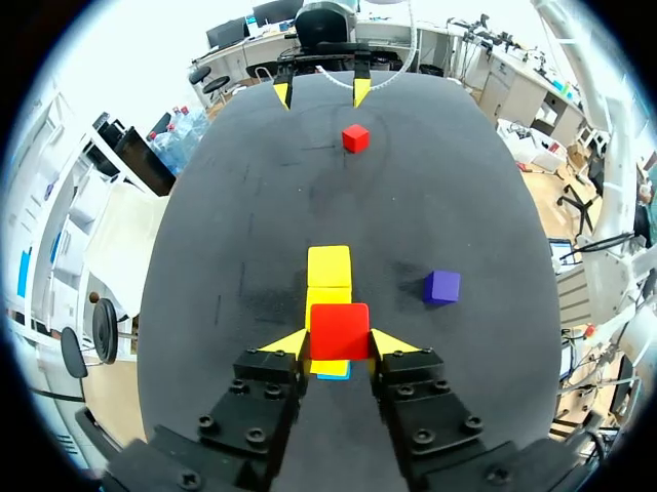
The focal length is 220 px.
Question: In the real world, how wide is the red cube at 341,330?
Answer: approximately 3.1 cm

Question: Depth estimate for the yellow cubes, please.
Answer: approximately 15.3 cm

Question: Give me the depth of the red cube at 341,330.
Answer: approximately 10.5 cm

